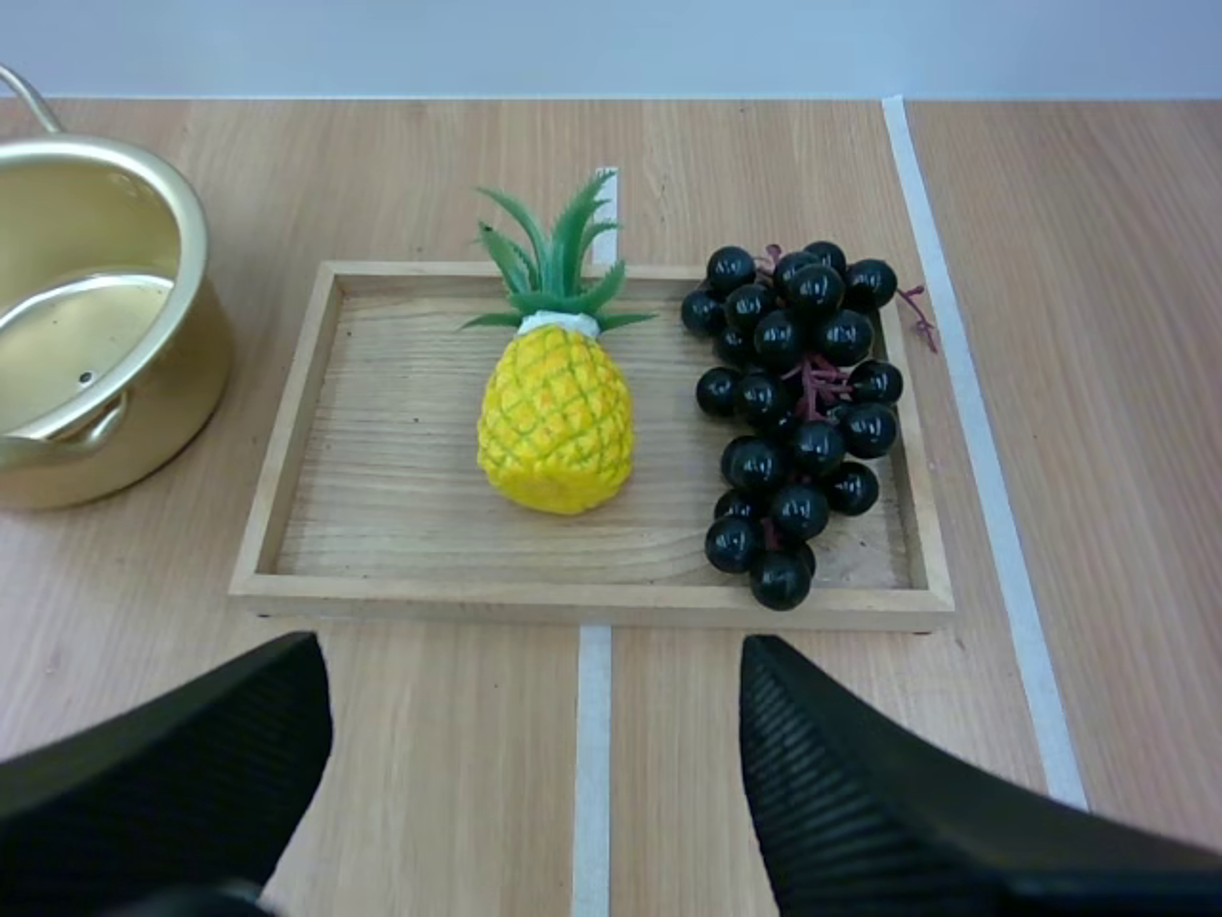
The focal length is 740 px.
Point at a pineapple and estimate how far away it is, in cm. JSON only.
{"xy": [558, 402], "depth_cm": 25.3}
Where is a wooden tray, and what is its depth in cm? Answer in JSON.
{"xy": [379, 520], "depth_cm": 29.6}
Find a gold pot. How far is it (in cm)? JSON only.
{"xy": [83, 297], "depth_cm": 34.9}
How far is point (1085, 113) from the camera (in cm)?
41.7
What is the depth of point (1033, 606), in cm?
28.5
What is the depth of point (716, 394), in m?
0.29
